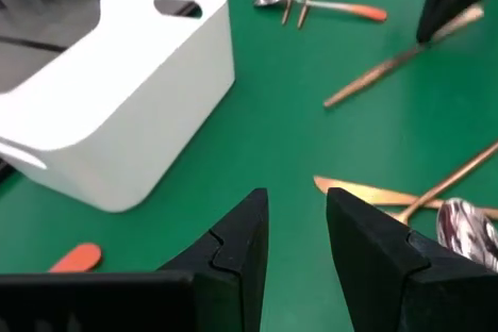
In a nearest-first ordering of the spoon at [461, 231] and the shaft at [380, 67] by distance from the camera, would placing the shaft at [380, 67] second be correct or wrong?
correct
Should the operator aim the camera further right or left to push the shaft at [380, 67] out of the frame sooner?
left
